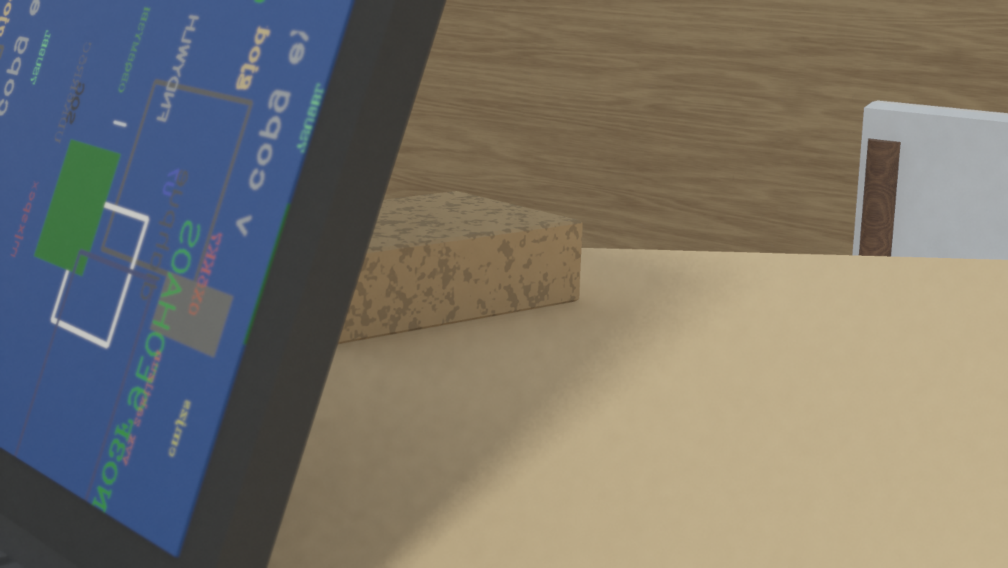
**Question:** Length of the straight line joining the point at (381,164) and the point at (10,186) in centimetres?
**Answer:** 9.2 centimeters

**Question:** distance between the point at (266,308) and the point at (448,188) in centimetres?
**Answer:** 278.4 centimeters

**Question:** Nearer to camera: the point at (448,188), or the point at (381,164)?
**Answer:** the point at (381,164)

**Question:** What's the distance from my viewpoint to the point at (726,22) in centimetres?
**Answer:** 268.8 centimeters

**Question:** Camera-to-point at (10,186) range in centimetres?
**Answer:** 29.9 centimeters

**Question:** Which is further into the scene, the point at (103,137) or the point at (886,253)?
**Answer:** the point at (886,253)

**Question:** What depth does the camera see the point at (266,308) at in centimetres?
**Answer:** 23.8 centimeters

